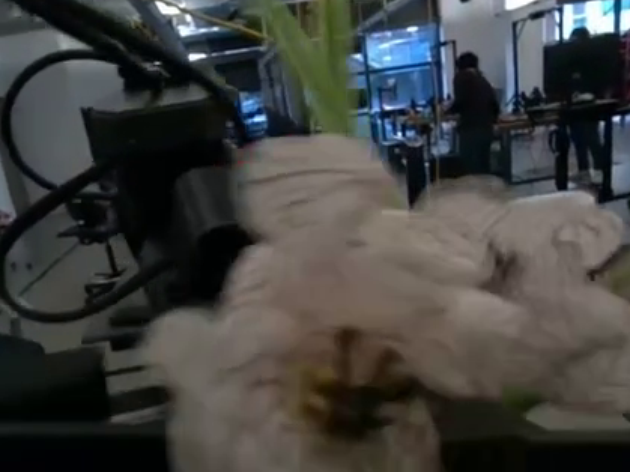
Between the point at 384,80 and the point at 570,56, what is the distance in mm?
1780

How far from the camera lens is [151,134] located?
0.219 metres

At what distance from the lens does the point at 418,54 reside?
5.204m

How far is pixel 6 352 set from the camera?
1865 mm

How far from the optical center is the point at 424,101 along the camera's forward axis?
5217mm

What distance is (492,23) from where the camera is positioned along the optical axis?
5.129m

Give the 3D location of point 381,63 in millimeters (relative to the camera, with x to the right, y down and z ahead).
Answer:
(700, -1837, 5279)

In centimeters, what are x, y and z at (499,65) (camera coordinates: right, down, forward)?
(191.0, -176.7, 517.1)

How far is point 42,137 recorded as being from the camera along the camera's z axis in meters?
5.057

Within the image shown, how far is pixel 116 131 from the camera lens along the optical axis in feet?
0.700

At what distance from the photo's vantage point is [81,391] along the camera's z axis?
17.4 cm

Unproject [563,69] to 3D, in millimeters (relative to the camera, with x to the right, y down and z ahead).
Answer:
(2089, -1402, 4230)

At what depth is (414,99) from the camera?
524.5 cm
